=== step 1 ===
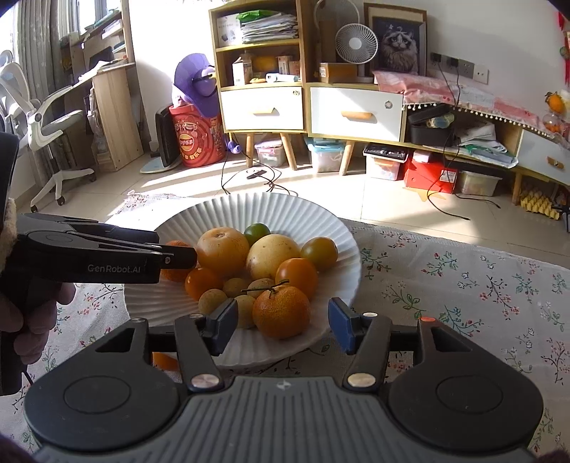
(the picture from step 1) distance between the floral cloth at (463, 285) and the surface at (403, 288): 0.072 meters
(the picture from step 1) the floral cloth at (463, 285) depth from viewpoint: 0.223 meters
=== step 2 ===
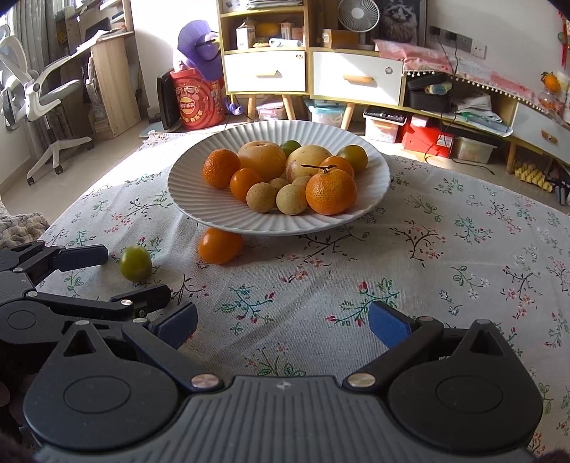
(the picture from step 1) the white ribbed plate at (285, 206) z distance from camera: 0.288 meters
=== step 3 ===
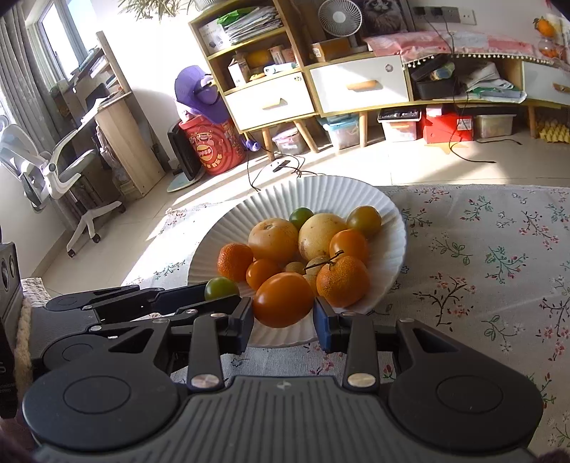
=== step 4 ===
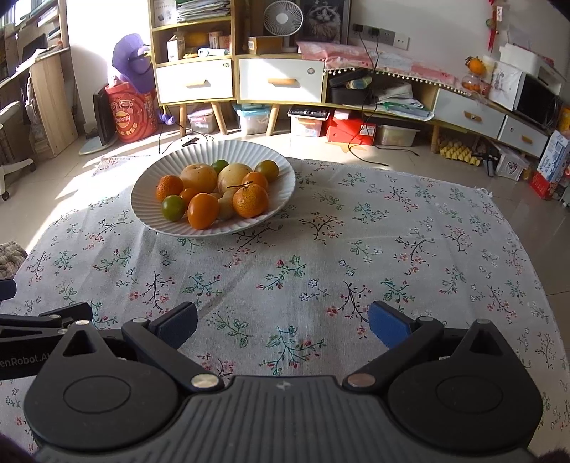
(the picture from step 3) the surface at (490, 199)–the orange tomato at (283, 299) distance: 0.273 meters
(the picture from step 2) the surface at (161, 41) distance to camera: 1.141 meters
